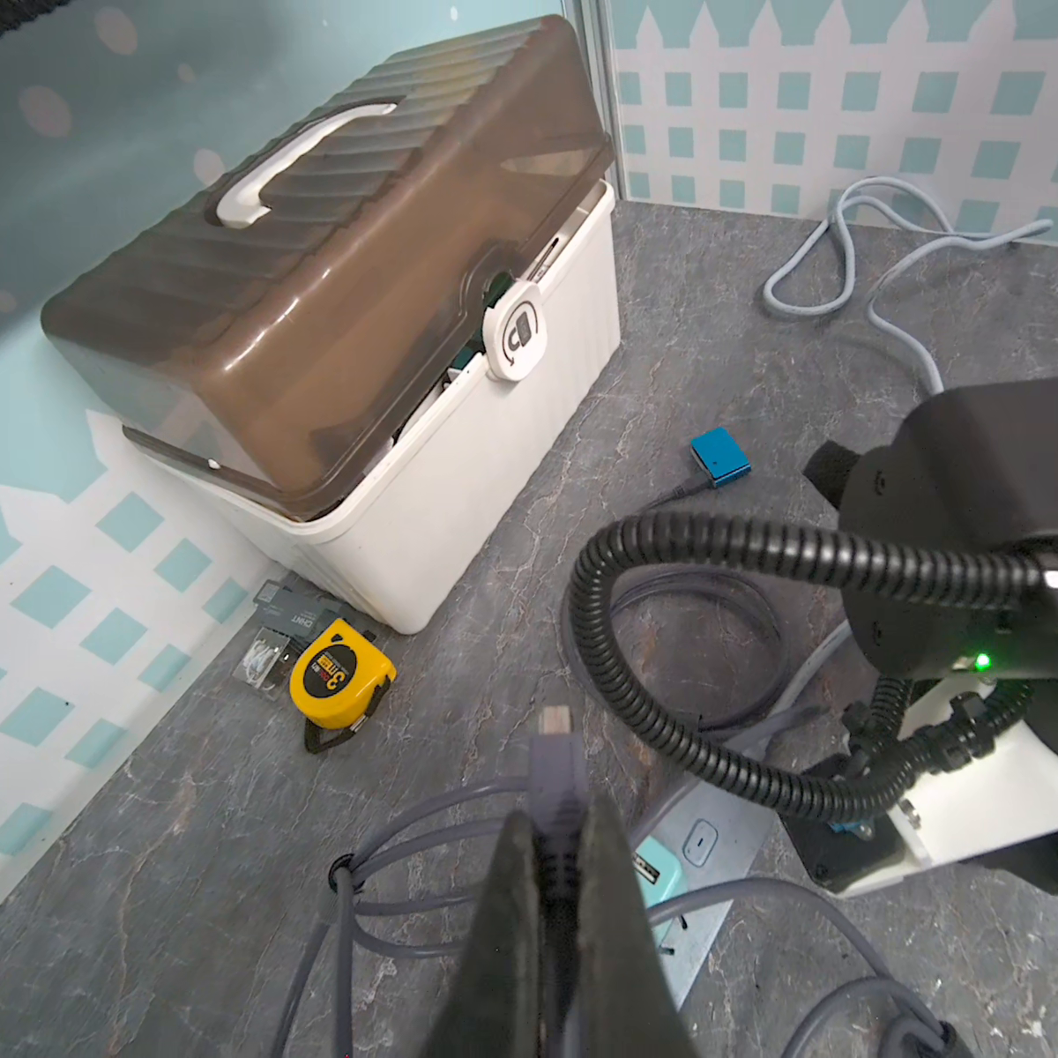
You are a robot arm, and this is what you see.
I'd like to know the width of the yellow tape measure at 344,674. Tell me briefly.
Roughly 5.8 centimeters.

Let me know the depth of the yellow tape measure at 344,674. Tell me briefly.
Estimated at 37.0 centimeters.

